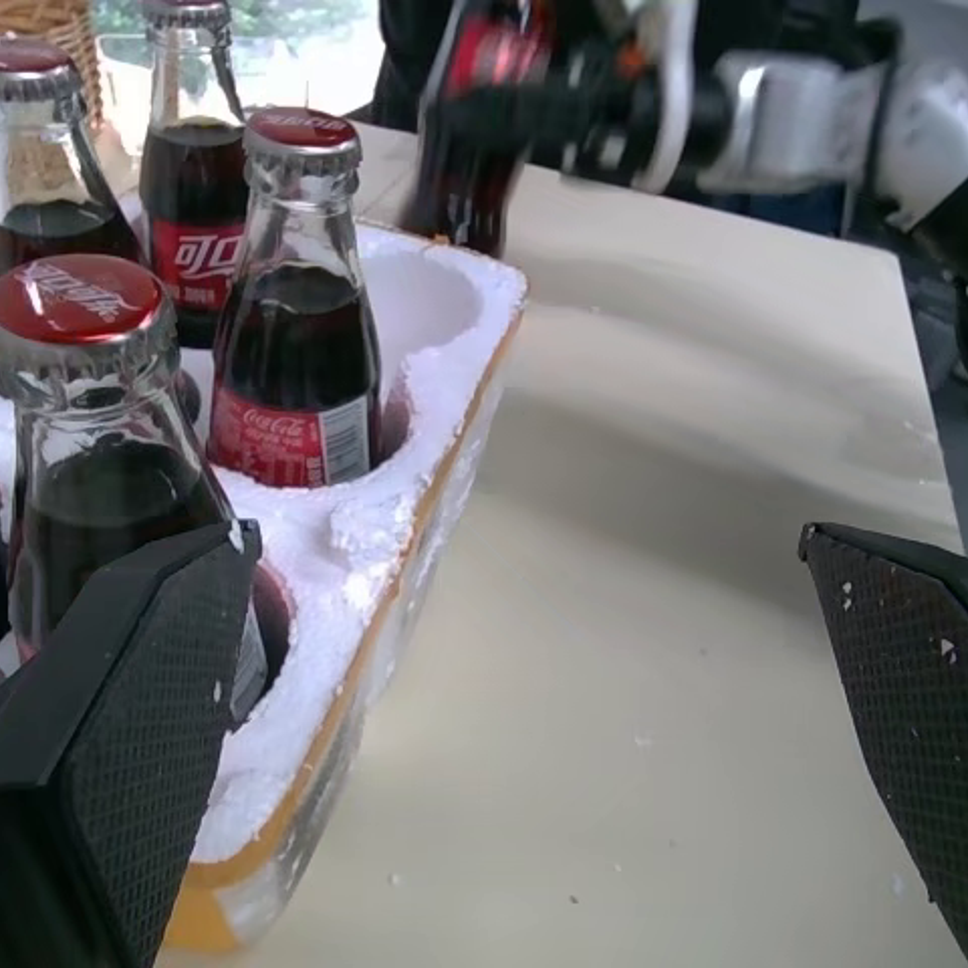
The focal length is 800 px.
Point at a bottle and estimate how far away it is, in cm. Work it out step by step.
Location: (295, 384)
Opposite edges: (291, 484), (317, 112)
Apparent size = √((317 - 291)² + (484 - 112)²) = 373 px
Actual size ≈ 9.6 cm
Distance from the camera = focal length × actual size / apparent size = 800 × 9.6 / 373 = 20.6 cm
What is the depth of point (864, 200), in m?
0.343
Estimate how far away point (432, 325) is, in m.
0.294
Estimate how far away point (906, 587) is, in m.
0.080
